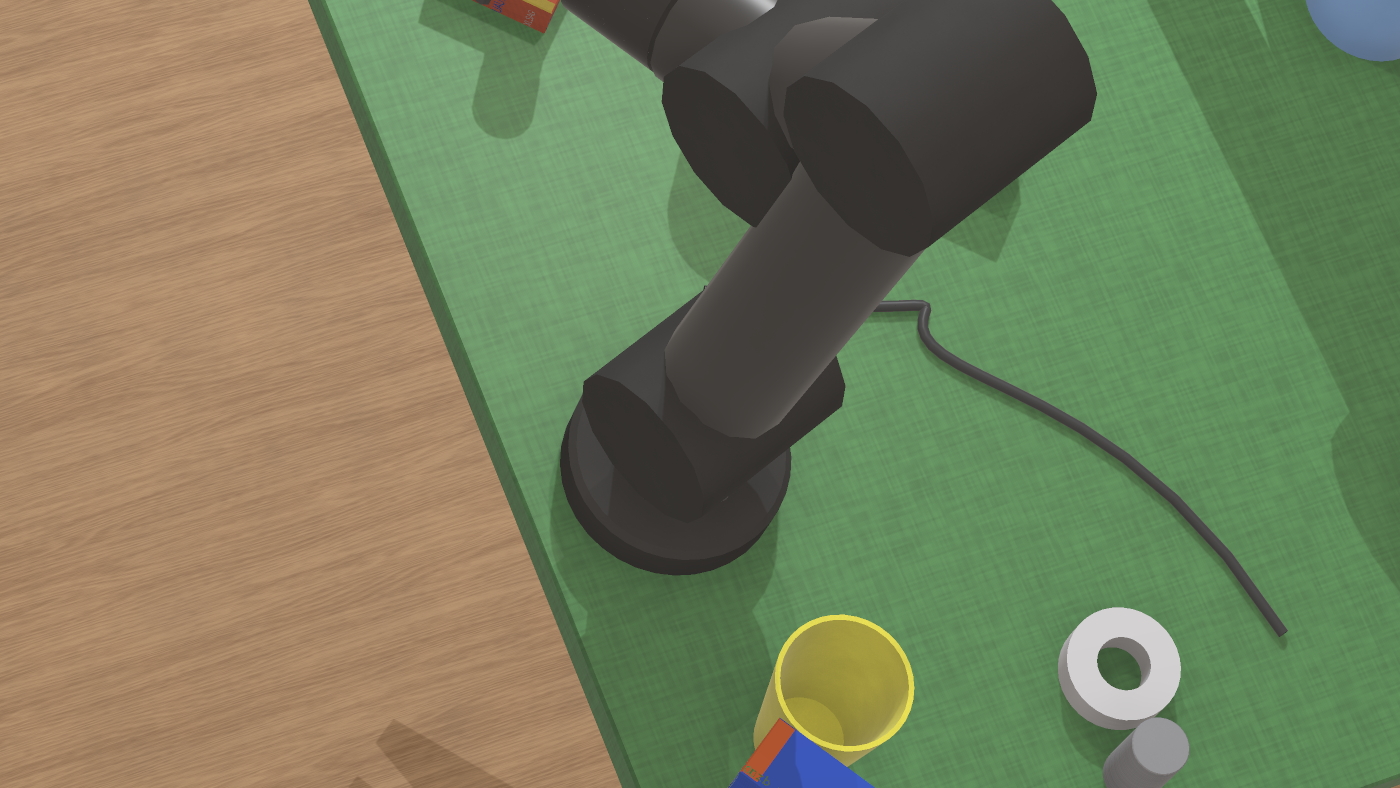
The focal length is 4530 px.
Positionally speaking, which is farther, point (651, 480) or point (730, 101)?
point (651, 480)

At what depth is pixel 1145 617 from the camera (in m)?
2.604

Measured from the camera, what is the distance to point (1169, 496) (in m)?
2.649

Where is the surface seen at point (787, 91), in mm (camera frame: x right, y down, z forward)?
(40, -139, 2081)

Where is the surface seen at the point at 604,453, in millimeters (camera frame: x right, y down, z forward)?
(-54, 34, 2555)

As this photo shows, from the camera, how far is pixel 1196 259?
2.716 m

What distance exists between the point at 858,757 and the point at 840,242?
1.332 feet

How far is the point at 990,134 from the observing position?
2.050m

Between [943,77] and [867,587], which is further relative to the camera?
[867,587]

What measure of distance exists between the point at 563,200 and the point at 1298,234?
1.479 ft

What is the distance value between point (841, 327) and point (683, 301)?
0.370 m

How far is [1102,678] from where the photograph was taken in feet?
8.480

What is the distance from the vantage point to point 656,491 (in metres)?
2.485

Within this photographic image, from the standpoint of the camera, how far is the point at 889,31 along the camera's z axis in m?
2.063

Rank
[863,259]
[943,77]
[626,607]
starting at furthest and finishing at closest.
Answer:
[626,607], [863,259], [943,77]

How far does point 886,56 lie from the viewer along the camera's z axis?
2.049 metres

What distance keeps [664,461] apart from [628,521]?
0.330ft
